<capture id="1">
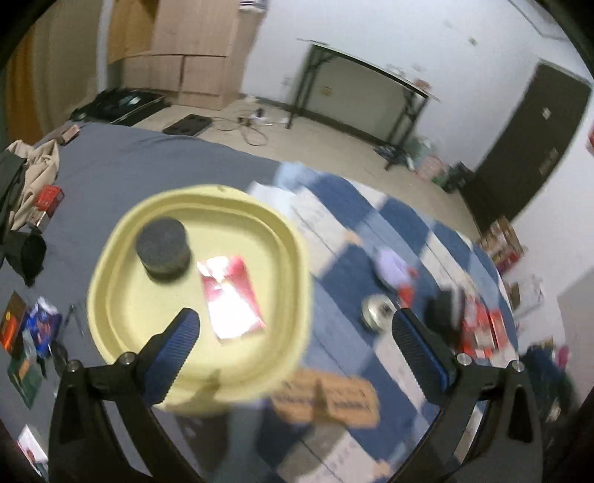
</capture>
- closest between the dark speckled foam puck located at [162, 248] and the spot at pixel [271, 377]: The spot at pixel [271, 377].
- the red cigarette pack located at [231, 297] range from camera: 24.6cm.
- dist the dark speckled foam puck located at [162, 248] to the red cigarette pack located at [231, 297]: 9.7cm.
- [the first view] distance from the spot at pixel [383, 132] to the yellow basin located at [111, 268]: 217.2cm.
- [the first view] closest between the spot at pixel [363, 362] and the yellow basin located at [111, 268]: The yellow basin located at [111, 268].
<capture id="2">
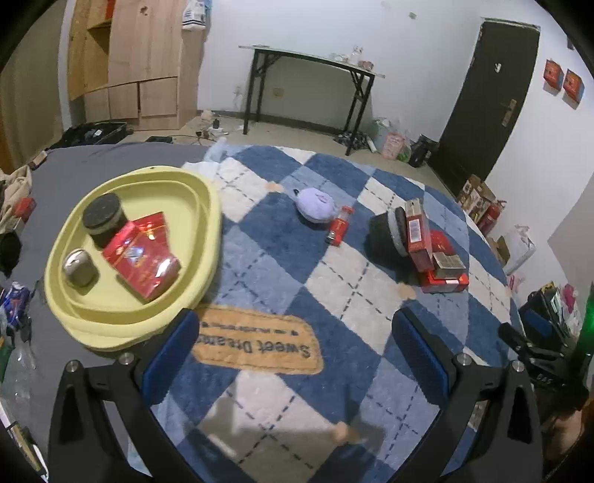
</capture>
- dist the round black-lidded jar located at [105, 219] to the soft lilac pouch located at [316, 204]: 29.3cm.
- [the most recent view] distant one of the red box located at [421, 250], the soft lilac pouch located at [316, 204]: The soft lilac pouch.
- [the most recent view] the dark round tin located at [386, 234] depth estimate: 28.1cm.
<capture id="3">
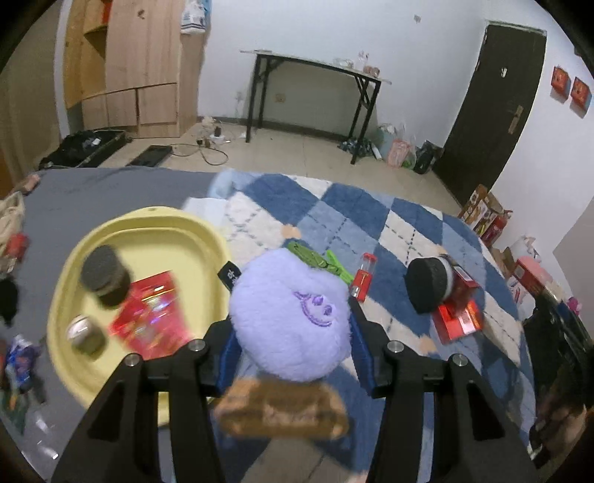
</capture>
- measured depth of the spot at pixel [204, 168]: 126.2cm.
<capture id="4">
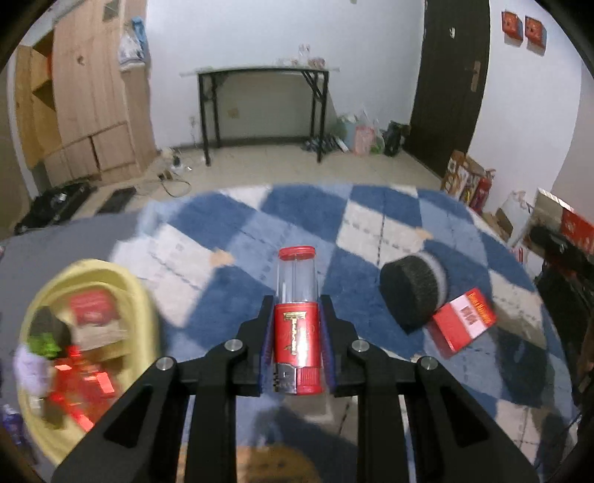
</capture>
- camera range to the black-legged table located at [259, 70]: 115.9cm.
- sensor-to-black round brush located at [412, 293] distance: 19.1cm.
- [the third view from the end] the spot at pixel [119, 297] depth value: 21.1cm.
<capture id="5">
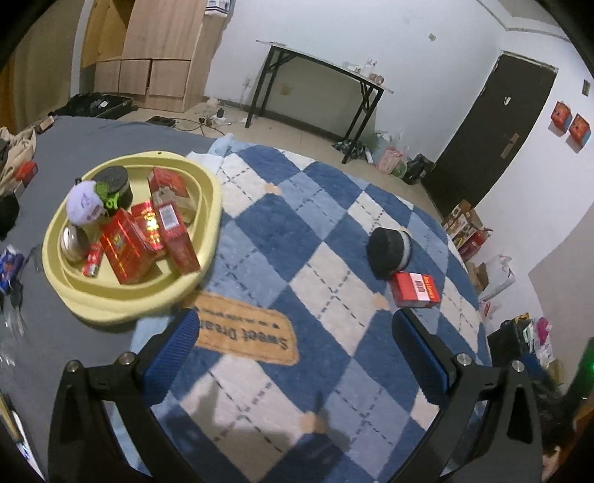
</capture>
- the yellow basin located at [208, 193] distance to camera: 30.4cm.
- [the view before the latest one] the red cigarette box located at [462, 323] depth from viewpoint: 19.4cm.
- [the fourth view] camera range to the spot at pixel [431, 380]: 5.4cm.
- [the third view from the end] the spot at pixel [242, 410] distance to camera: 18.6cm.
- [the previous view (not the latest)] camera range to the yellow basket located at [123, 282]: 20.7cm.
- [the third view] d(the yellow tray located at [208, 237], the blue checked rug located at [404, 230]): 33.7cm.
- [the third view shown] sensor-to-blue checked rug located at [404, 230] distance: 39.4cm.
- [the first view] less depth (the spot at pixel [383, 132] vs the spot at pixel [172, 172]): The spot at pixel [172, 172].
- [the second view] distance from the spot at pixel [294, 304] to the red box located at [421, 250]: 16.5cm.
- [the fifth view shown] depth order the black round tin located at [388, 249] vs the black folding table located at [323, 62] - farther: The black folding table.
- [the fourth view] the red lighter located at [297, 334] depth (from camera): 10.0cm.
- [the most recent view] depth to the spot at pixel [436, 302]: 33.1cm.
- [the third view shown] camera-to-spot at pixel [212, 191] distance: 37.1cm.
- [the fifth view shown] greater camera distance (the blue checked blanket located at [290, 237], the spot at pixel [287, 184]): The spot at pixel [287, 184].
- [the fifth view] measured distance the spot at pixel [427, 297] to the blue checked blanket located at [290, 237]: 24.7cm.
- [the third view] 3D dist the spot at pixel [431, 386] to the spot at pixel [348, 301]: 5.4cm.
